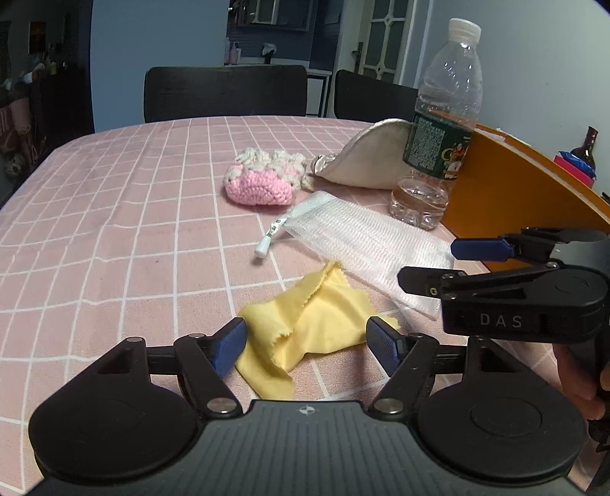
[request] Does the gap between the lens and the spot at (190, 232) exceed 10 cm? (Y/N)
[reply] Y.
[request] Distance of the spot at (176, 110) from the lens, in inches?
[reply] 22.2
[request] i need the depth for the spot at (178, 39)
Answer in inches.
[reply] 49.9
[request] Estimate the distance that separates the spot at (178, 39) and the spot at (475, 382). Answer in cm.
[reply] 202.2
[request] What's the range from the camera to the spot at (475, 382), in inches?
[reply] 2.4
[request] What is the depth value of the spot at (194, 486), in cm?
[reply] 3.5
